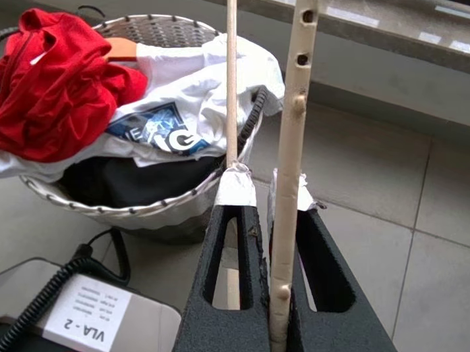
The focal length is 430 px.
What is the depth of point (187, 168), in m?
0.608
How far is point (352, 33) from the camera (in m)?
0.781
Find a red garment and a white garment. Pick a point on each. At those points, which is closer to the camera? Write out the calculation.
Red garment: at (62, 94), depth ≈ 54.8 cm
White garment: at (165, 129), depth ≈ 62.1 cm
Compare the depths: 54.8 < 62.1
Closer to the camera: red garment
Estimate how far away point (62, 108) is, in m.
0.551
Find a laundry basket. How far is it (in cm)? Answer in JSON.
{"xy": [165, 30], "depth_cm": 70.8}
